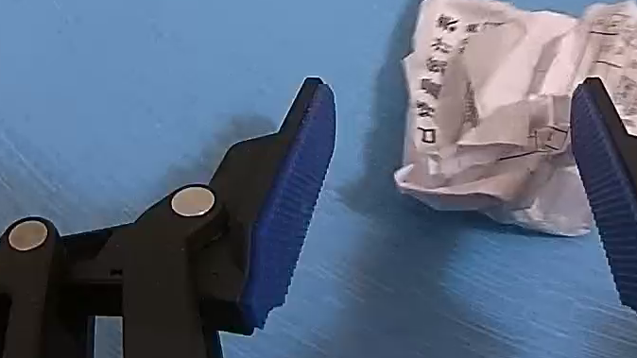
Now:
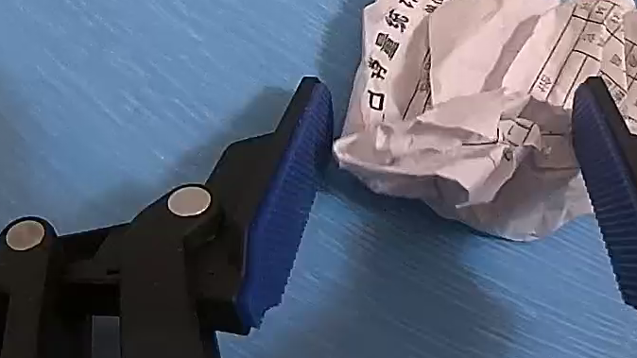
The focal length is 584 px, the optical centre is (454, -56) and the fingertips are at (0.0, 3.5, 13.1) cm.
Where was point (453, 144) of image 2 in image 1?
[493, 158]
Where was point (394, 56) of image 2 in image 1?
[439, 95]
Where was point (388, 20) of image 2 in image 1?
[428, 66]
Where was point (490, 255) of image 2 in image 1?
[534, 257]
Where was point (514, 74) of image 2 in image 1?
[546, 91]
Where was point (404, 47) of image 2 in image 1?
[446, 87]
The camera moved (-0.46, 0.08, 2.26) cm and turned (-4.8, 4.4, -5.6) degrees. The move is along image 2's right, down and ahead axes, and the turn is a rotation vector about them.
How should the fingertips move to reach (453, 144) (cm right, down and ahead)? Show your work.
Match in image 1: (493, 158)
Lens distortion: too large to triangulate
Estimated depth ≈ 11.3 cm
Right of the camera = (x − centre x) × depth / focal length = (453 − 454) × 11.3 / 584 = 0.0 cm
Down from the camera = (y − centre y) × depth / focal length = (144 − (-56)) × 11.3 / 584 = 3.9 cm
Offset = (right, down, depth) − fingertips = (0.0, 3.9, 11.3) − (0.0, 3.5, 13.1) = (0.0, 0.4, -1.8) cm
If I closed now, would that point be between the fingertips? yes
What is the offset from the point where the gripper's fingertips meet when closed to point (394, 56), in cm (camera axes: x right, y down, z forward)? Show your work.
Match in image 1: (439, 95)
Lens distortion: too large to triangulate
Estimated depth ≈ 13.0 cm
Right of the camera = (x − centre x) × depth / focal length = (394 − 454) × 13.0 / 584 = -1.3 cm
Down from the camera = (y − centre y) × depth / focal length = (56 − (-56)) × 13.0 / 584 = 2.5 cm
Offset = (right, down, depth) − fingertips = (-1.3, 2.5, 13.0) − (0.0, 3.5, 13.1) = (-1.3, -1.0, -0.1) cm
If I closed now, would that point be between the fingertips? yes
